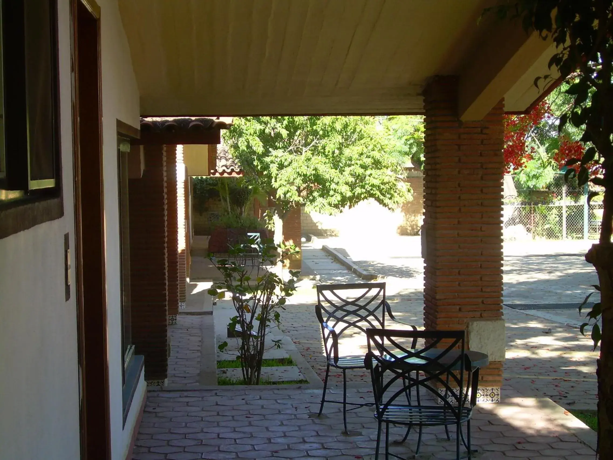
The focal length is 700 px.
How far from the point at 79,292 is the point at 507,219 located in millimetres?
27220

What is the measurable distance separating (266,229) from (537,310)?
400 inches

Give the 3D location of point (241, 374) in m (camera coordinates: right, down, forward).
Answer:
(-0.76, 1.68, 8.15)

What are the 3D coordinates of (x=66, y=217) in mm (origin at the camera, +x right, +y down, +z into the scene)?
(-885, -44, 2582)

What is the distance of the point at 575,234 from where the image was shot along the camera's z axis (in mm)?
27406

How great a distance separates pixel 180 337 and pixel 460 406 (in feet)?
20.9

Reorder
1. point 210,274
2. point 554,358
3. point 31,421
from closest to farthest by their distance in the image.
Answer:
1. point 31,421
2. point 554,358
3. point 210,274

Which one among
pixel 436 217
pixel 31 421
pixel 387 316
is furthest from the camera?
pixel 387 316

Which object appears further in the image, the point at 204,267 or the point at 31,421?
the point at 204,267

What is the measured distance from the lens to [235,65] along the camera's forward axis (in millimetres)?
6207

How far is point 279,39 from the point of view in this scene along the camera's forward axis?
5.77m

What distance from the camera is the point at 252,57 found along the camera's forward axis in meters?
6.05

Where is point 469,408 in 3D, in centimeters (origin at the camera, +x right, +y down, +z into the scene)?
(112, 123, 484)

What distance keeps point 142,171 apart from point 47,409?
18.0 feet

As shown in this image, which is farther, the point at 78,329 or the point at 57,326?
the point at 78,329

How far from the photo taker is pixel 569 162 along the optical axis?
99.8 inches

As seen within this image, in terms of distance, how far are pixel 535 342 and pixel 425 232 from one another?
4.54 metres

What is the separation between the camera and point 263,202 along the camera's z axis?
20.6 metres

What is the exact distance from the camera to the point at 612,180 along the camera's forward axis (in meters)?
2.12

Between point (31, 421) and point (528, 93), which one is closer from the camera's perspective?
point (31, 421)

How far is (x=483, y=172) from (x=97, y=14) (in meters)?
3.95

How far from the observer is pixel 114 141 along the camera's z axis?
14.9 feet

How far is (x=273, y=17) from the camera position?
5.45 metres
